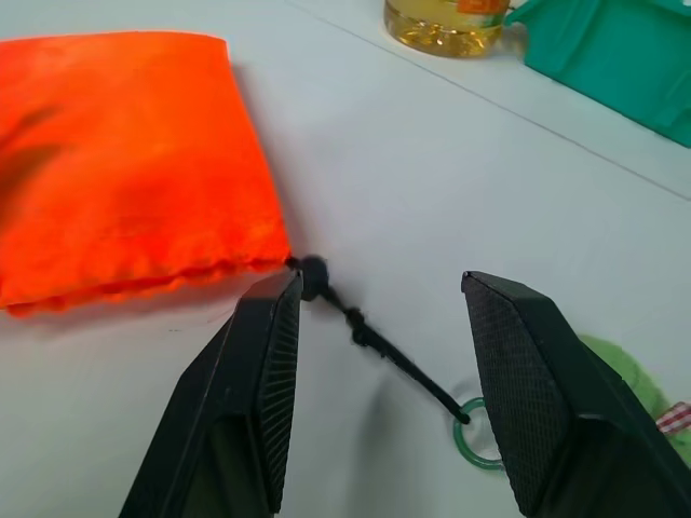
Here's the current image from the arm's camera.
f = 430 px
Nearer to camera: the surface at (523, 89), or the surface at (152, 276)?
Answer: The surface at (152, 276) sits closer.
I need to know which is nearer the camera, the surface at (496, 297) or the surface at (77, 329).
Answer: The surface at (496, 297) is the nearer one.
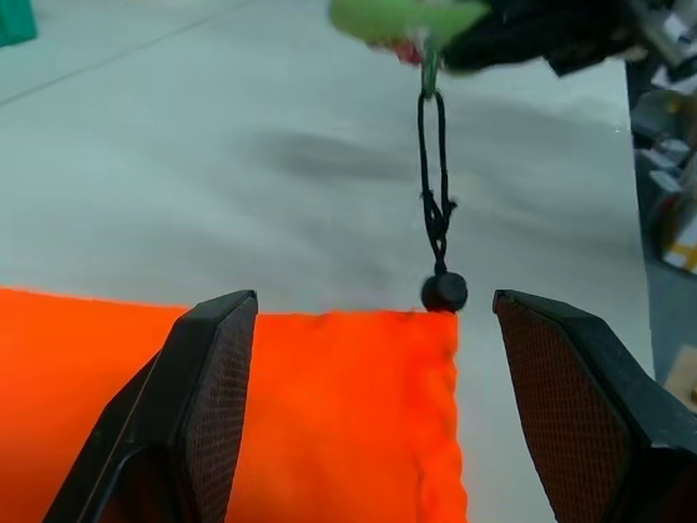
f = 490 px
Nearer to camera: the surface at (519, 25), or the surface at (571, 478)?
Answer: The surface at (571, 478) sits closer.
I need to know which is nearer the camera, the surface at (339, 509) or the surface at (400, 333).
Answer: The surface at (339, 509) is the nearer one.
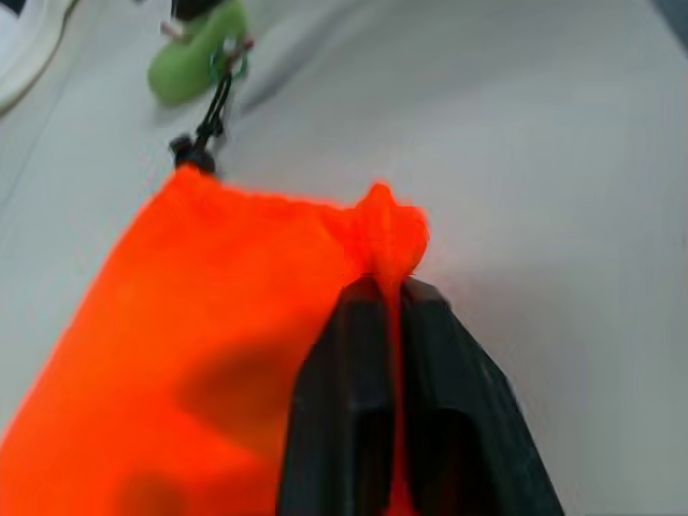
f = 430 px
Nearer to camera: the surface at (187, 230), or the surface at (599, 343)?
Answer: The surface at (599, 343) sits closer.
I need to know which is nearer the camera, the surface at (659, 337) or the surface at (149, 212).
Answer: The surface at (659, 337) is the nearer one.
